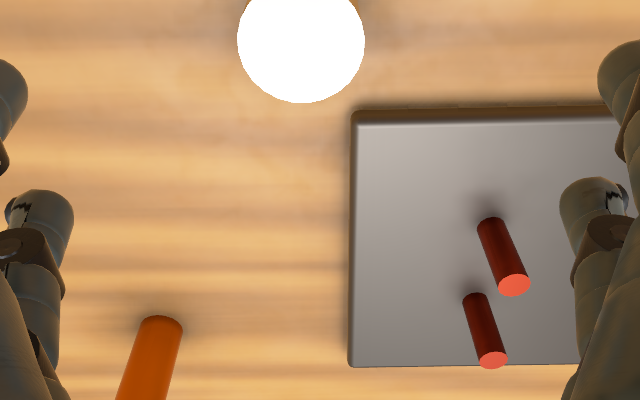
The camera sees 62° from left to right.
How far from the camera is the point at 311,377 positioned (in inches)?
16.18

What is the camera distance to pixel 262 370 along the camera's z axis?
0.406 metres

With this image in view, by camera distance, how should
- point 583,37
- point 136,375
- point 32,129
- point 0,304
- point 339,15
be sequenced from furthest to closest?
point 136,375
point 32,129
point 583,37
point 339,15
point 0,304

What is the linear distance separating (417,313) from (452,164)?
0.374 ft

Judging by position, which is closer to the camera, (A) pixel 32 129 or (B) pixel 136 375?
(A) pixel 32 129

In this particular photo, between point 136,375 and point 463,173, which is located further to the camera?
point 136,375

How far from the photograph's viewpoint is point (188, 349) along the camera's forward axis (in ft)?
1.281

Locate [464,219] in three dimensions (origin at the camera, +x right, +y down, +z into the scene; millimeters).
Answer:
(81, 11, 300)

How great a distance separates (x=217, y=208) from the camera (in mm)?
314

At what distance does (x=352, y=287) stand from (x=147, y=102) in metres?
0.161

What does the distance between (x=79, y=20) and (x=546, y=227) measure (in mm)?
265

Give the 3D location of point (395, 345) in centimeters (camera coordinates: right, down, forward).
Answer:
(5.1, 9.9, 36.5)

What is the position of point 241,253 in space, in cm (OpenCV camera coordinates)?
(-4.9, 3.3, 33.5)

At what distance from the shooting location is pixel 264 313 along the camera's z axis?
0.368 metres

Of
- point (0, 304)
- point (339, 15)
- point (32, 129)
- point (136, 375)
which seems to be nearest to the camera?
point (0, 304)

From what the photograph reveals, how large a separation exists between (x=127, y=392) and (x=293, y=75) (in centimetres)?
22.7

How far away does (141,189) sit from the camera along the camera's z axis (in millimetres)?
305

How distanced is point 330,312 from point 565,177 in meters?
0.173

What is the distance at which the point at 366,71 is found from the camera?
0.864 ft

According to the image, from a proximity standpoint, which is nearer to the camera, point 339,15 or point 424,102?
point 339,15

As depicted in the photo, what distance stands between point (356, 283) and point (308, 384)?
130 millimetres

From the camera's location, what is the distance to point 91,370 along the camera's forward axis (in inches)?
15.95

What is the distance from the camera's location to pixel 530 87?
0.882ft
